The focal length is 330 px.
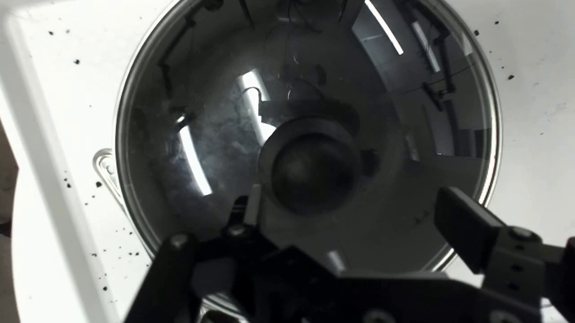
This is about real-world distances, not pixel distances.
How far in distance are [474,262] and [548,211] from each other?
11.52 inches

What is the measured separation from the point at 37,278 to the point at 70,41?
0.241m

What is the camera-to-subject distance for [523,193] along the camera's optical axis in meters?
0.342

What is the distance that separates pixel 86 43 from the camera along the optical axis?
296mm

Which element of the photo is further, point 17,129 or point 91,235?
point 91,235

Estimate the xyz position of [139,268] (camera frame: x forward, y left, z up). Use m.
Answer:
(0.346, 0.156, -0.112)

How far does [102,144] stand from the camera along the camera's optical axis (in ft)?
1.036

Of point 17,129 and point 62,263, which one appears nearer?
point 17,129

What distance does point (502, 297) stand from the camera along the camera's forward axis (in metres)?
0.081

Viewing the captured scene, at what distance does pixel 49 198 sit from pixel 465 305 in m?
0.356

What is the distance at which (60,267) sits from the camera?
332 mm

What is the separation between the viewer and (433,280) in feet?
0.321

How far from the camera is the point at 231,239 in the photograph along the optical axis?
111 mm

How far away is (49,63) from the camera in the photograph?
299mm

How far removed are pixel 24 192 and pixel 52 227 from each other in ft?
0.137

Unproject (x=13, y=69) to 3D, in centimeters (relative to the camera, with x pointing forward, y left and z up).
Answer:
(29.5, 24.6, 8.3)

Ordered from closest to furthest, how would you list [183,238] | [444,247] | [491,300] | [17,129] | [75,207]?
[491,300], [183,238], [444,247], [17,129], [75,207]

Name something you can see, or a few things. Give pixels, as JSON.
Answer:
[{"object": "lid", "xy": [215, 143]}]
